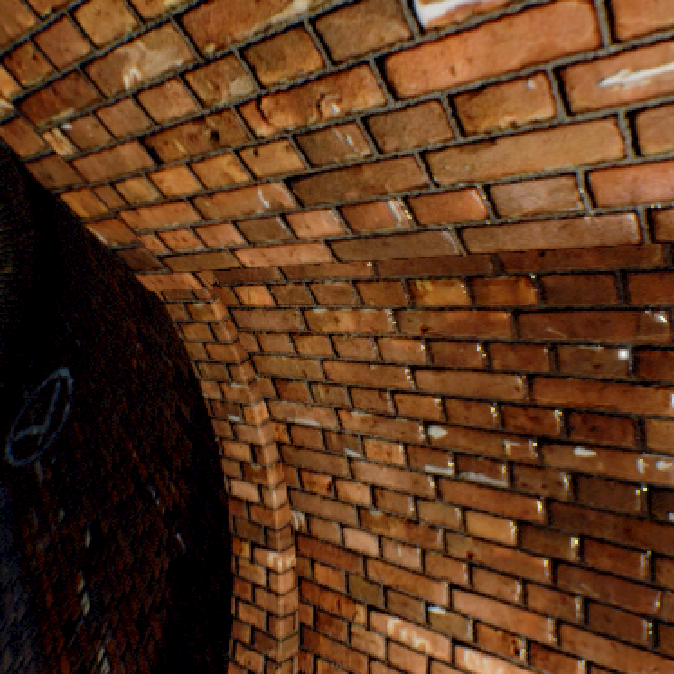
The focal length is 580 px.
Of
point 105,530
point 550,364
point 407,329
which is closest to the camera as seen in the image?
point 550,364

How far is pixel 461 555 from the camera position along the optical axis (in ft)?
5.99

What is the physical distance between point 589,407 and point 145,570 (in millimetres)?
2858

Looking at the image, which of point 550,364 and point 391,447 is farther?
point 391,447

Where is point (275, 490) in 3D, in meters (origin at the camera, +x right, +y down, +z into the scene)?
(-0.24, 0.57, 2.16)

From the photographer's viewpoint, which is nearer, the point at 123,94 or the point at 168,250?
the point at 123,94

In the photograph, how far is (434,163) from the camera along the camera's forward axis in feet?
3.34

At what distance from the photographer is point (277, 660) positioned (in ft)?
7.28

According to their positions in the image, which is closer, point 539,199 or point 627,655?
point 539,199

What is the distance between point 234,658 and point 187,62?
7.32ft

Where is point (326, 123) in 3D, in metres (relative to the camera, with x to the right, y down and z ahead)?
(-0.02, -0.39, 1.03)

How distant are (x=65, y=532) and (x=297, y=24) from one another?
163 inches

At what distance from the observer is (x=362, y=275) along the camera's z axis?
4.99 ft

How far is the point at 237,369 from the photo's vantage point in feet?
6.57

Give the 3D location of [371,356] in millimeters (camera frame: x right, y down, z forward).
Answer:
(90, 53, 1697)

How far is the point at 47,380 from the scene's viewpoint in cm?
545

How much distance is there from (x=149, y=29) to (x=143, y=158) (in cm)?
36

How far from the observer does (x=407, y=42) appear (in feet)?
2.78

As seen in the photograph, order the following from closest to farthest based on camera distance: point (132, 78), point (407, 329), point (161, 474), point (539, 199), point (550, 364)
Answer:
1. point (539, 199)
2. point (132, 78)
3. point (550, 364)
4. point (407, 329)
5. point (161, 474)

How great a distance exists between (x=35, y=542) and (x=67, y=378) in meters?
1.55

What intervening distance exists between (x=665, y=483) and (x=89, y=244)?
4.41 metres

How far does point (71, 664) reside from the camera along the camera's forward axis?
333cm

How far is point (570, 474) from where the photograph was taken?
153 cm
